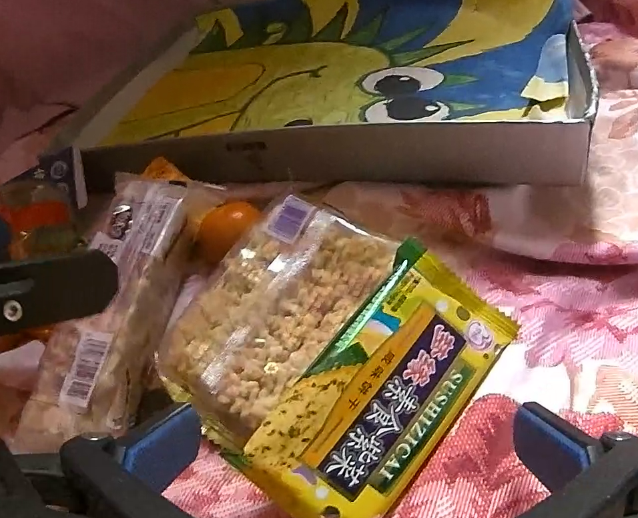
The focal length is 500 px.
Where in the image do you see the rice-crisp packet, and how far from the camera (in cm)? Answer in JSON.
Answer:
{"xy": [271, 309], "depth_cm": 19.6}

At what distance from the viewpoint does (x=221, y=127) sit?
1.084 ft

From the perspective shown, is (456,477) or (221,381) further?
(221,381)

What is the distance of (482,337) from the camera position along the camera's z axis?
18.1 centimetres

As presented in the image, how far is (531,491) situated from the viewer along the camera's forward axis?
0.148 metres

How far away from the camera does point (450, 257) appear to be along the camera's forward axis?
0.221 metres

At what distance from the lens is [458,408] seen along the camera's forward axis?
0.169m

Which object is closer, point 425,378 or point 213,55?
point 425,378

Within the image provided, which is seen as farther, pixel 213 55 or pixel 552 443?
pixel 213 55

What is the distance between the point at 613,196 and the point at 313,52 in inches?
10.37

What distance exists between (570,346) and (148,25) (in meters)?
0.496

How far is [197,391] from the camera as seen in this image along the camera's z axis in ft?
0.612

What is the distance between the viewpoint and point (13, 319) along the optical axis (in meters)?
0.110

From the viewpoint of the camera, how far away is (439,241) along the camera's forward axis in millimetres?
227

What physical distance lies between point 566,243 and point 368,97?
6.53 inches

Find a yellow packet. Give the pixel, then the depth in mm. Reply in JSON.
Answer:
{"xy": [385, 415], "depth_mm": 163}

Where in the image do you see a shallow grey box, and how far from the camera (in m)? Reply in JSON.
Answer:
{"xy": [351, 155], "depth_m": 0.237}

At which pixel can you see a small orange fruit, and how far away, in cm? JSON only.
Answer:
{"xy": [227, 227], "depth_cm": 23.3}

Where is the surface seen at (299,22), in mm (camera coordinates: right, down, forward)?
(-21, -220, 427)

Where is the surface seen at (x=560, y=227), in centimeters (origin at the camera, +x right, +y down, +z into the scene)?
(11.3, -1.6, 21.6)

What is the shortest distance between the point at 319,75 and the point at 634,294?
262 mm
